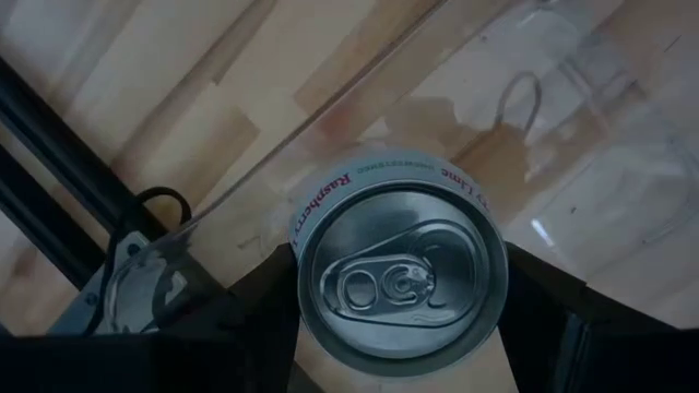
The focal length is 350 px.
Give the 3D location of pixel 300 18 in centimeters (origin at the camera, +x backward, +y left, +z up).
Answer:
(-20.1, 2.9, 10.4)

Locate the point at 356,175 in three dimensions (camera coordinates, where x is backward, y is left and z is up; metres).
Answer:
(-0.092, -0.001, 0.006)

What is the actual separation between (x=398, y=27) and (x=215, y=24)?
0.11 m

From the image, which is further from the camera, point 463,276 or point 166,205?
point 166,205

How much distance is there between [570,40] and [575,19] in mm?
10

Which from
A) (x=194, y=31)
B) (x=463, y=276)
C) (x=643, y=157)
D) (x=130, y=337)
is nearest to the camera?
(x=130, y=337)

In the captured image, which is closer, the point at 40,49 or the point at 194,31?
the point at 194,31

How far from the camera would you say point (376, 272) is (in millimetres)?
90

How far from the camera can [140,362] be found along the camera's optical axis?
39mm

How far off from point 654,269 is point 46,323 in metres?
0.41

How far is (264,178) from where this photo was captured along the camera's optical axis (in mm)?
225

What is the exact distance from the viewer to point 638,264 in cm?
19.5

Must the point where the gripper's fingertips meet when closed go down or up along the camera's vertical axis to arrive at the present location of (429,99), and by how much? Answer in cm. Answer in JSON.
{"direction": "up", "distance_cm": 7.5}

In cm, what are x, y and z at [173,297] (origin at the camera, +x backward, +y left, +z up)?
(-22.0, 11.2, -6.1)

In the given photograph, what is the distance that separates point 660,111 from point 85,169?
13.45 inches

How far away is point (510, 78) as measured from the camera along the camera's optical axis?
0.19m

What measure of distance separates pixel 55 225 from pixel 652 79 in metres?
0.37

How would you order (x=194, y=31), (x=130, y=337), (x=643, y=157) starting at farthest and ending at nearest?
(x=194, y=31), (x=643, y=157), (x=130, y=337)

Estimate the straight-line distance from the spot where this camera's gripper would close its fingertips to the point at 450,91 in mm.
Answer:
124

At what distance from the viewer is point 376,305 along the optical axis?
91 mm

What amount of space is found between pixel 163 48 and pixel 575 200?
10.26 inches

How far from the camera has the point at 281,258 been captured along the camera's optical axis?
0.09 metres

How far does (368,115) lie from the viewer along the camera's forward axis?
0.20m

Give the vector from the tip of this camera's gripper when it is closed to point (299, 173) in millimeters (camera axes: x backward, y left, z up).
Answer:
(-111, 43, 36)

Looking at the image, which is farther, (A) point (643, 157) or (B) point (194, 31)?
(B) point (194, 31)

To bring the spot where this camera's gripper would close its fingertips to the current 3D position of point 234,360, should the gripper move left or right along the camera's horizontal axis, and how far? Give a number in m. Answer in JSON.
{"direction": "left", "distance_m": 0.031}

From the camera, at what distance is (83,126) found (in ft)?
0.79
